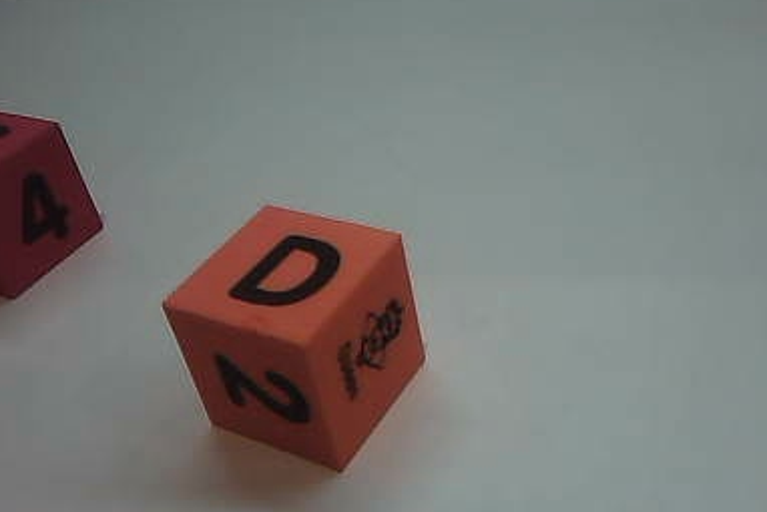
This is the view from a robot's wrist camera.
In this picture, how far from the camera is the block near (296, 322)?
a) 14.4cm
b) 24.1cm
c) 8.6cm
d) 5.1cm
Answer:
b
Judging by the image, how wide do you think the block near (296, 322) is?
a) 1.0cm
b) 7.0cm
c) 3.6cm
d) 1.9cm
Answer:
b
